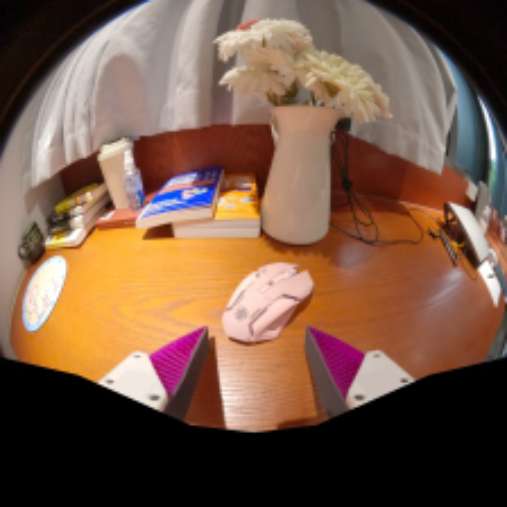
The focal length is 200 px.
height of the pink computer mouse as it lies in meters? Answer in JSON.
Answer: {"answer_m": 0.038}
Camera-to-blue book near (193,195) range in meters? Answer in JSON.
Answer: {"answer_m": 0.331}
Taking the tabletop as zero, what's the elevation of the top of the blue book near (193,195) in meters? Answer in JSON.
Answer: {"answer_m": 0.063}
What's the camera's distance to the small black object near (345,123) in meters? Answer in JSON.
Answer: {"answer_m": 0.268}
